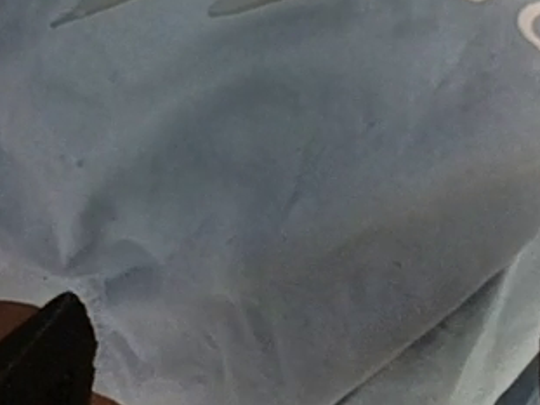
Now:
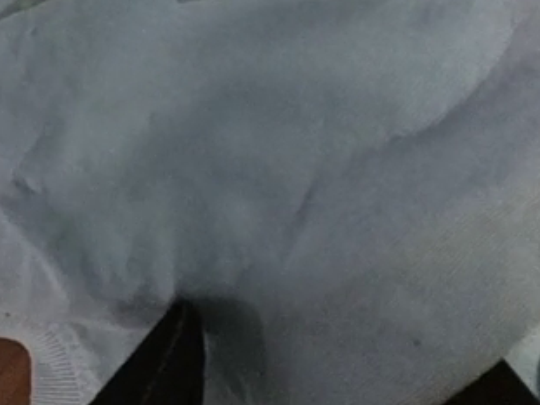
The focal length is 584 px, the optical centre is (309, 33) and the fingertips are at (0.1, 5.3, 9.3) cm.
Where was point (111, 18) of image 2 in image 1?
[154, 27]
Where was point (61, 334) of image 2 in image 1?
[94, 291]
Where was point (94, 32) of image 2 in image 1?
[138, 37]
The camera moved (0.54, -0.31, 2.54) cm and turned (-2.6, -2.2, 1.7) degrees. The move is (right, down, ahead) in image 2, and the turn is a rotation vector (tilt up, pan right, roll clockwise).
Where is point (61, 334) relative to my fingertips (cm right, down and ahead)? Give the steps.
In image 1: (94, 291)
Lens distortion: too large to triangulate
Estimated depth ≈ 9.5 cm
Right of the camera ≈ -4.7 cm
Down from the camera ≈ 5.8 cm
Offset = (right, down, depth) - fingertips = (-4.7, 5.8, 9.5) - (0.1, 5.3, 9.3) = (-4.8, 0.5, 0.2) cm
Between the fingers? maybe
